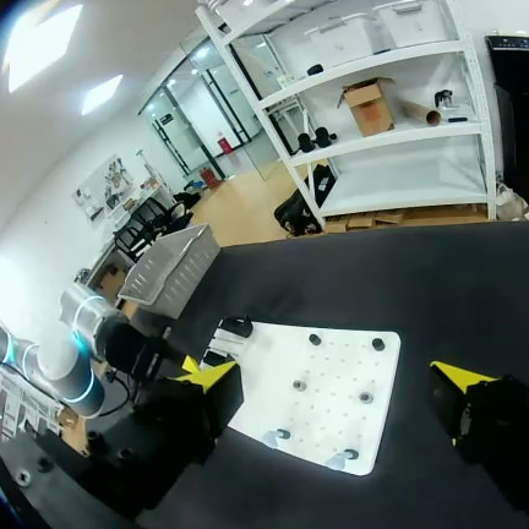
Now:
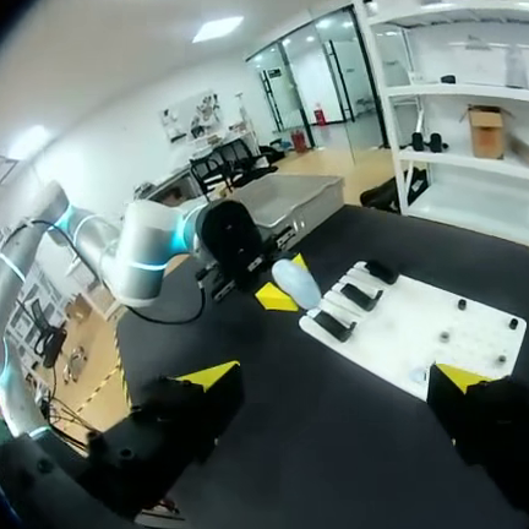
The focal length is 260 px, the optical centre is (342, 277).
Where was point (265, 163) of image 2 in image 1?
[182, 211]
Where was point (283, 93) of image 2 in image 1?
[181, 135]
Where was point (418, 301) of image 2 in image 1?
[272, 349]
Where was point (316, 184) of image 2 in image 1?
[191, 238]
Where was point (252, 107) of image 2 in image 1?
[156, 159]
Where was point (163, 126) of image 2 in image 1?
[80, 207]
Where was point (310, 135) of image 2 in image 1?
[217, 167]
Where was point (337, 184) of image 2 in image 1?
[203, 234]
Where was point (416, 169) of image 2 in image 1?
[321, 167]
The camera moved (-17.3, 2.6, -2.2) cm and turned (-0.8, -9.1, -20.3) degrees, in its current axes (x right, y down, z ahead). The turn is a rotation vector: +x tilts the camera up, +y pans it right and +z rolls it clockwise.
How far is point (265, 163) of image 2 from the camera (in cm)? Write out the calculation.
Match in image 1: (182, 211)
Lens distortion: too large to triangulate
Estimated depth ~ 326.6 cm
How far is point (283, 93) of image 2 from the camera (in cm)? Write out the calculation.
Match in image 1: (181, 135)
Lens distortion: too large to triangulate
Estimated depth ~ 360.4 cm
